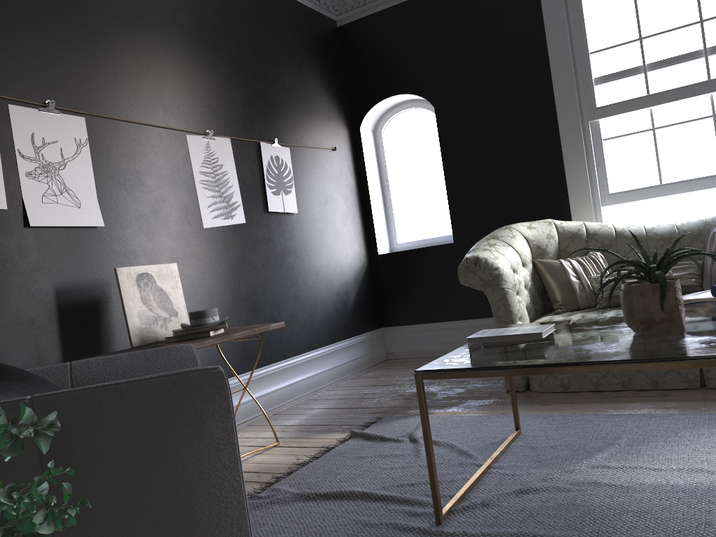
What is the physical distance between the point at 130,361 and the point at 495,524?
1.34 metres

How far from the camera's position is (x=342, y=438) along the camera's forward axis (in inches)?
141

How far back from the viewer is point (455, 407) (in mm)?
3945

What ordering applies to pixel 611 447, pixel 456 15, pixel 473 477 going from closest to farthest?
pixel 473 477 < pixel 611 447 < pixel 456 15

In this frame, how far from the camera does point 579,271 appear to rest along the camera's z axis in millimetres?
4403

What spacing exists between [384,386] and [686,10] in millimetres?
3749

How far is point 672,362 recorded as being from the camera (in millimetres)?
1807

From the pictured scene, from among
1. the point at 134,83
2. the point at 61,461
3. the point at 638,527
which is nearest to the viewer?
the point at 61,461

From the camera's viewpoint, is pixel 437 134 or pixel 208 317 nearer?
pixel 208 317

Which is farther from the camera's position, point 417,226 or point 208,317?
point 417,226

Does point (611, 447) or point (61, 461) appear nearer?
point (61, 461)

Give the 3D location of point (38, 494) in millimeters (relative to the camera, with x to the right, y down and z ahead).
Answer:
(-398, 266, 771)

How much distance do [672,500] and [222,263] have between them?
3.24 meters

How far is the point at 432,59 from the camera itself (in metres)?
5.91

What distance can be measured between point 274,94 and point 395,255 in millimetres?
1996

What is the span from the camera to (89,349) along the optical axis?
346cm

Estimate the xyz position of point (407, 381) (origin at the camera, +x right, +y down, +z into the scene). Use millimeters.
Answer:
(401, 817, 5039)

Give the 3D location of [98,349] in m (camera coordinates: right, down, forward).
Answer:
(-1.47, 0.39, 3.51)

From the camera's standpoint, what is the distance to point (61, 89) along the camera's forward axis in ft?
11.5

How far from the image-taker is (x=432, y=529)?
2169mm

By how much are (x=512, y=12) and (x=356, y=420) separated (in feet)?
12.7

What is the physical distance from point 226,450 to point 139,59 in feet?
11.4

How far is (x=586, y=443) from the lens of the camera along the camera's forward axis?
286 cm
